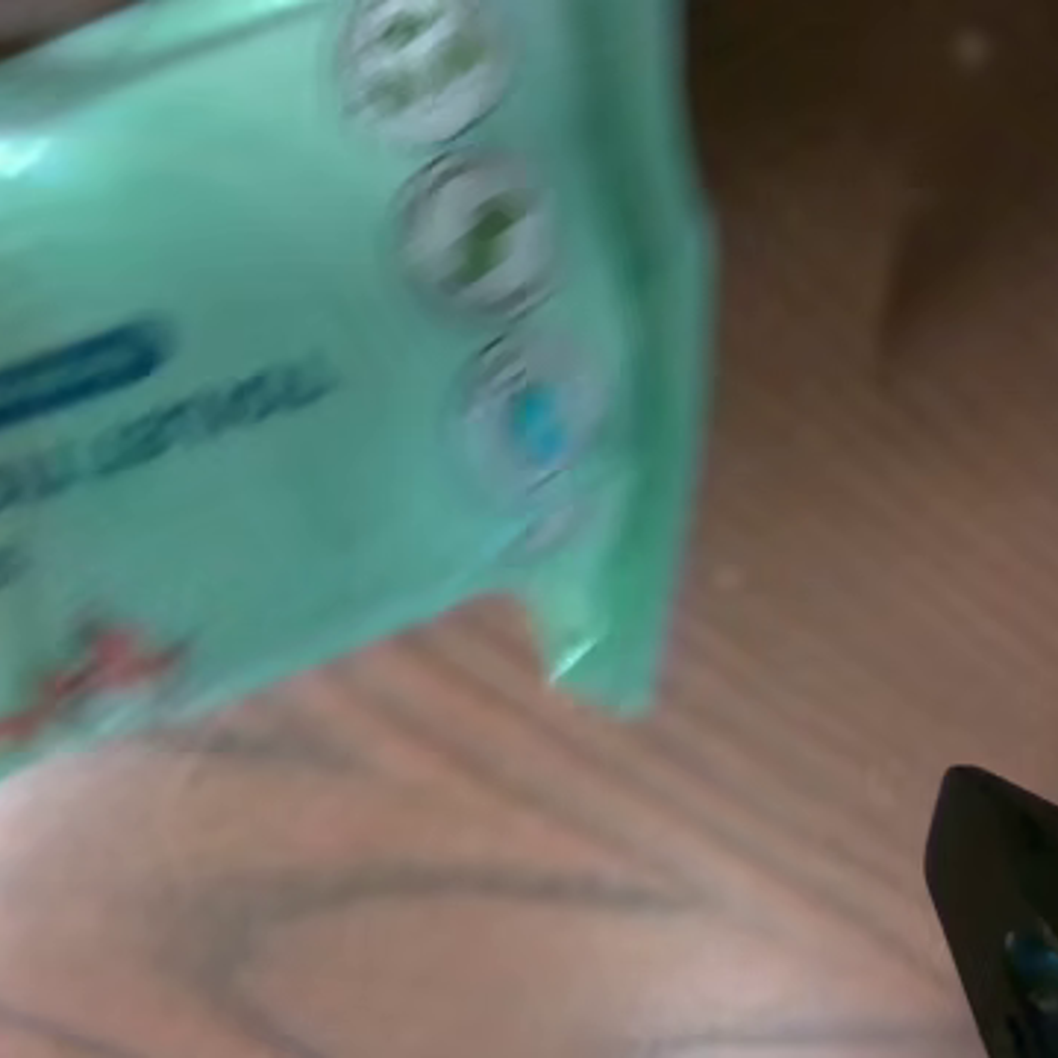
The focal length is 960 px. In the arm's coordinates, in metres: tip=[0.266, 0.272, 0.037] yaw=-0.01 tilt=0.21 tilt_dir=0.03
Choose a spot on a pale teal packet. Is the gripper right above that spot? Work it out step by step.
Pale teal packet: pixel (207, 377)
Where the gripper would land: (357, 641)
Error right in the picture: about -0.017 m
Error up in the picture: about 0.040 m
Picture right, in the arm's axes = (cos(yaw), sin(yaw)) = (cos(-0.01), sin(-0.01)) = (1.000, -0.010)
Picture up, in the arm's axes = (-sin(yaw), cos(yaw)) = (0.010, 1.000)
Move = error right * picture right + error up * picture up = -0.017 * (1.000, -0.010) + 0.040 * (0.010, 1.000) = (-0.017, 0.040) m
Goal = tip + move = (0.266, 0.272) + (-0.017, 0.040) = (0.249, 0.312) m
Length of the move = sqrt((-0.017)^2 + 0.040^2) = 0.043 m
Lined up (within 0.02 m)? 0.043 >= 0.02, so no
